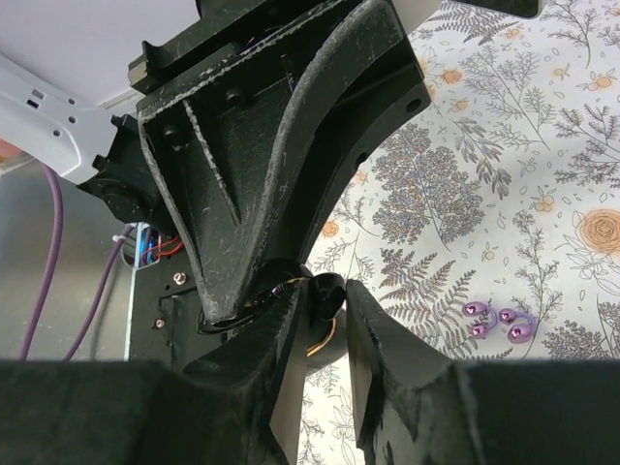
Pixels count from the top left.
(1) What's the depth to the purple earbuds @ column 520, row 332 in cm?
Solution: around 31.8 cm
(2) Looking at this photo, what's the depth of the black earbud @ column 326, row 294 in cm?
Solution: around 15.2 cm
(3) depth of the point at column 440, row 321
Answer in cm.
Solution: around 35.4 cm
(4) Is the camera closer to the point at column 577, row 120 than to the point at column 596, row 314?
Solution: no
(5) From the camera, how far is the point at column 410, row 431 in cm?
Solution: around 5.2 cm
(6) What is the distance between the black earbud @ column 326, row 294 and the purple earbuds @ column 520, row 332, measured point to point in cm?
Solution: around 23.6 cm
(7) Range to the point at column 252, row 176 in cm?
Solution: around 15.3 cm
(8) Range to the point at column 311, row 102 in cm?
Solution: around 13.9 cm
